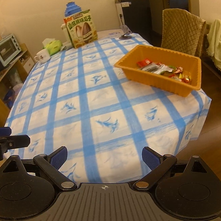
Does the camera see the spot at (32, 152) from a shorter distance than the green tissue pack seen at (52, 45)? Yes or no?
yes

how far the padded chair seen at (181, 30) from the blue-checked tablecloth seen at (88, 101)
Give it in mm.
Approximately 927 millimetres.

whether the white mug seen at (42, 56) is farther from the viewer than the orange plastic bin seen at (156, 83)
Yes or no?
yes

Is the spot at (119, 107) less than 200 millimetres from the camera? Yes or no?
no

Is the toaster oven seen at (6, 49) more distant from the camera than 600 millimetres? Yes or no?
yes

If I drew a straight line from the white mug seen at (42, 56) to the orange plastic bin seen at (156, 83), how long would it be, in mm?
My estimate is 763 millimetres.

Which has the larger depth value, the blue-checked tablecloth seen at (88, 101) or the padded chair seen at (181, 30)?
The padded chair is deeper.

What's the 3D distance the green tissue pack seen at (52, 45) to the spot at (155, 66), in mm?
Around 789 millimetres.

